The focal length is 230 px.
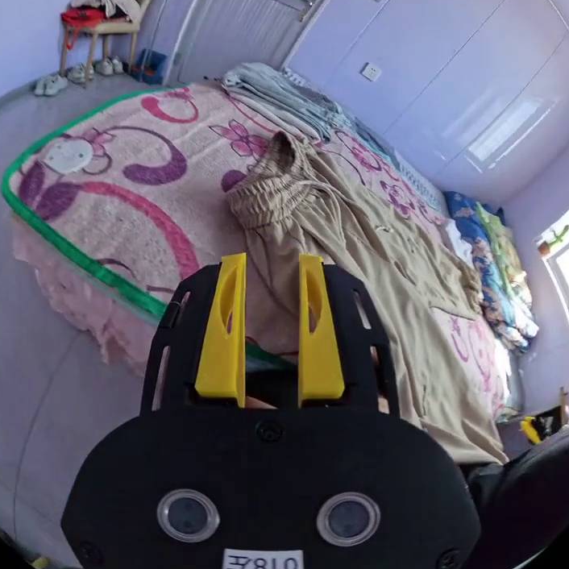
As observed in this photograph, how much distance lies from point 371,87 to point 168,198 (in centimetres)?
253.0

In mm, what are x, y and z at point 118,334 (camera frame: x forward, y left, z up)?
(305, 265, -89)

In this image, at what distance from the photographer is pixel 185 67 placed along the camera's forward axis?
174.2cm

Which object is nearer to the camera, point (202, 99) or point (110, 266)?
point (110, 266)

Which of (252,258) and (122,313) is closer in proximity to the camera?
(122,313)

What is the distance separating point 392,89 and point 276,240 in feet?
8.302

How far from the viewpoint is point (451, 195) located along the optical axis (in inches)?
86.07

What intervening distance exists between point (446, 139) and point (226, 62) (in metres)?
2.686

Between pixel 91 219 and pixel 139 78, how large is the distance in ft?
10.407

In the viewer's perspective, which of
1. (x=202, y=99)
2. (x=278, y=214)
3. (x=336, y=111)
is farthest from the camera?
(x=336, y=111)

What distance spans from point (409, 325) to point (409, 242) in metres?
0.517

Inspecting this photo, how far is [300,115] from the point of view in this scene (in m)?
0.790

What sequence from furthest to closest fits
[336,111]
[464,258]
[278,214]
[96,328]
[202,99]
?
[464,258], [336,111], [202,99], [278,214], [96,328]

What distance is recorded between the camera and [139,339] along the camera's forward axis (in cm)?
31.6

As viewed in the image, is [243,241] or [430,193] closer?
[243,241]

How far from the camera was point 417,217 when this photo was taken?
126.0 cm

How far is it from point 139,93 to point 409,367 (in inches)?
43.48

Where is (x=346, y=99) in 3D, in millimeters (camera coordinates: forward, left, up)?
(1839, -695, 1930)

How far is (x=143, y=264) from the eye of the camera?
326 millimetres

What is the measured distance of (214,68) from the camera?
5.772 feet

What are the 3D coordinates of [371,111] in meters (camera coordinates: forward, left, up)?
(1.880, -0.967, 1.820)

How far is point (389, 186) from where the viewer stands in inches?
47.27

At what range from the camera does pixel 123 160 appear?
33.7 cm
